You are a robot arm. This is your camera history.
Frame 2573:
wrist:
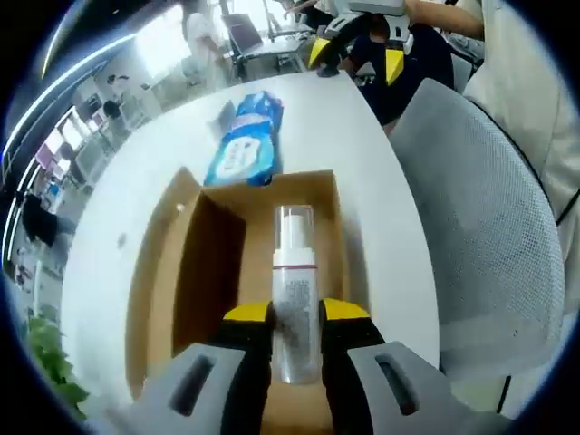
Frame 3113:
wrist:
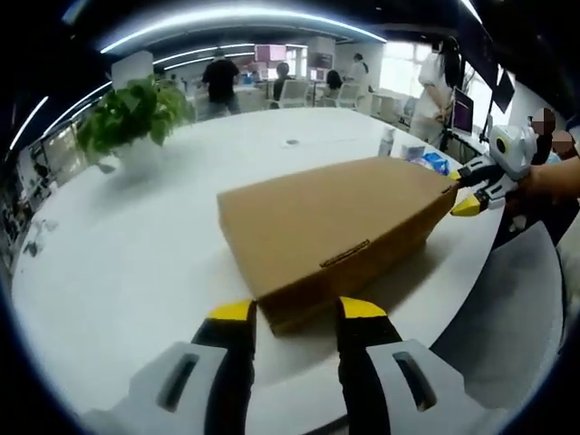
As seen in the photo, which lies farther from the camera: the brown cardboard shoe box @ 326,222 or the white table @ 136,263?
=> That would be the white table.
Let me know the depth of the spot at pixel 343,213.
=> It's 15.1 centimetres away.
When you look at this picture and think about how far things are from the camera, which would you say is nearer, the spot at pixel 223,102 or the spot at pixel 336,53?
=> The spot at pixel 223,102 is nearer.
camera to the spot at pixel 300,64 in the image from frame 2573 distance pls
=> Close to 152.3 centimetres.
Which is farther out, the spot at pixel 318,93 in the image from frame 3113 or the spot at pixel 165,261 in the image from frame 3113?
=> The spot at pixel 318,93 in the image from frame 3113 lies farther out.
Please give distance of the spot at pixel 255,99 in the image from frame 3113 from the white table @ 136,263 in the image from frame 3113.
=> About 302.4 centimetres, straight-line.
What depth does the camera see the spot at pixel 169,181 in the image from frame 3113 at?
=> Somewhere near 40.4 centimetres.
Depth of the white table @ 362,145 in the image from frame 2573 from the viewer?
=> The camera is 32.9 centimetres from the white table @ 362,145 in the image from frame 2573.
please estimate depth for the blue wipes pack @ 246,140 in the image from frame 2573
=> Depth: 33.2 centimetres.
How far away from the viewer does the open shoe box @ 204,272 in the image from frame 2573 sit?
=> About 18.9 centimetres.
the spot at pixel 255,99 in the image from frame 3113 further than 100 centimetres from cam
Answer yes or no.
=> Yes
